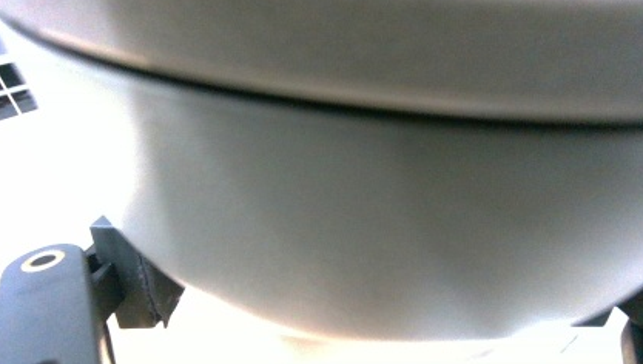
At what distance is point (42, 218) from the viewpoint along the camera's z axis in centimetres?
27.7

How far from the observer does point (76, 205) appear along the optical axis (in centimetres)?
28.9

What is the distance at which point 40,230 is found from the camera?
26.7 cm

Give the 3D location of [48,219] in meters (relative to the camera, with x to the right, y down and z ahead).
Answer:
(-0.226, 0.031, 0.277)

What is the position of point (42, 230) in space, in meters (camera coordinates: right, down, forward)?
(-0.223, 0.039, 0.267)

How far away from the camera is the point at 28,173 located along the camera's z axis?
32.3cm

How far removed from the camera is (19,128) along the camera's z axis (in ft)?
1.259

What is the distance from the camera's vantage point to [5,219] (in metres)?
0.275

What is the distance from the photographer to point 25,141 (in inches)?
14.44

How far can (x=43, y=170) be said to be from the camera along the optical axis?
0.325 m

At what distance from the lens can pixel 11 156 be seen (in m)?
0.344
